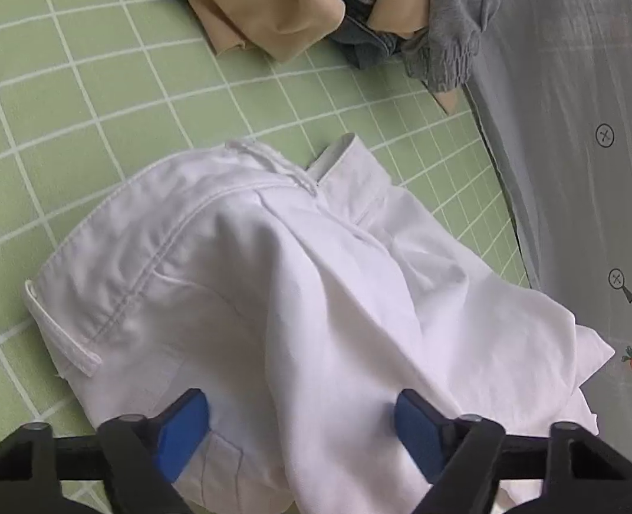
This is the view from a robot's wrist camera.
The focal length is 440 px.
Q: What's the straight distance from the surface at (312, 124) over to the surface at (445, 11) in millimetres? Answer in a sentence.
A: That's roughly 136 mm.
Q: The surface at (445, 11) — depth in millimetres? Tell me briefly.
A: Roughly 282 mm.
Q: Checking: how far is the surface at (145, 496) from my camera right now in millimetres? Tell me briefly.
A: Looks like 63 mm.
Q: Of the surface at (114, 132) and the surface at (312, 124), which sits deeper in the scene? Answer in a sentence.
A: I'd go with the surface at (312, 124).
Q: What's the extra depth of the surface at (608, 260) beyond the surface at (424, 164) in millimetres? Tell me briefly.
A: Around 86 mm deeper.
